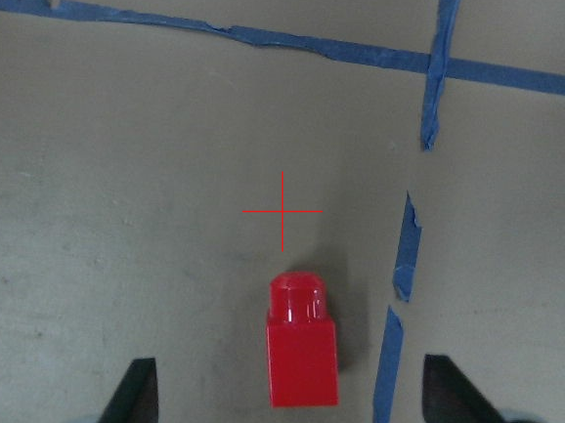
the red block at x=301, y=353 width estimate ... 31 millimeters
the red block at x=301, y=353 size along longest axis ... 61 millimeters
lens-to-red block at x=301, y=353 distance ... 203 millimeters
